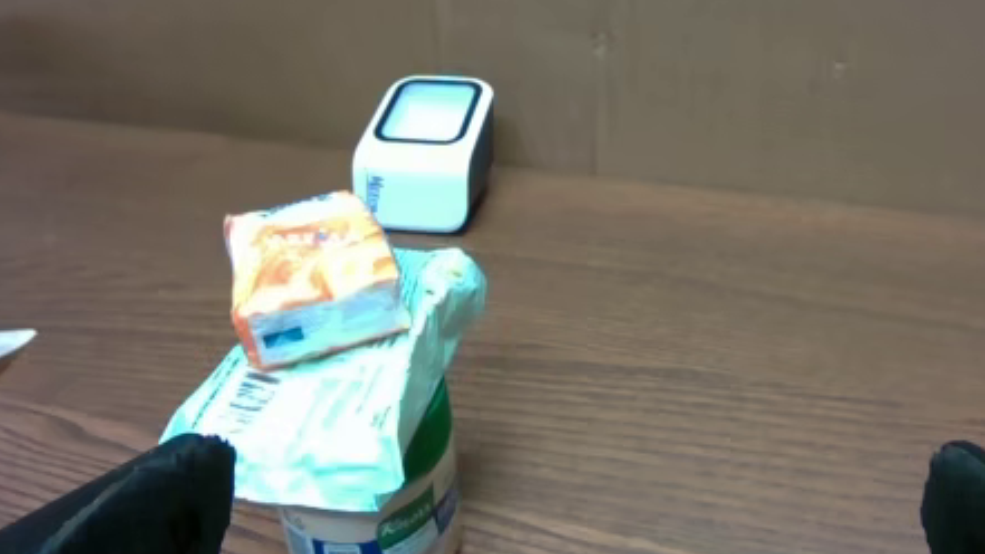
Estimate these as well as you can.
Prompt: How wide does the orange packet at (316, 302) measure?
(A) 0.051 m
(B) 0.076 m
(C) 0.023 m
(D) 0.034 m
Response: (A)

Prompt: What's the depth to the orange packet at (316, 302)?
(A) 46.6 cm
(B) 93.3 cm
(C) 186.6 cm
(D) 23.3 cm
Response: (D)

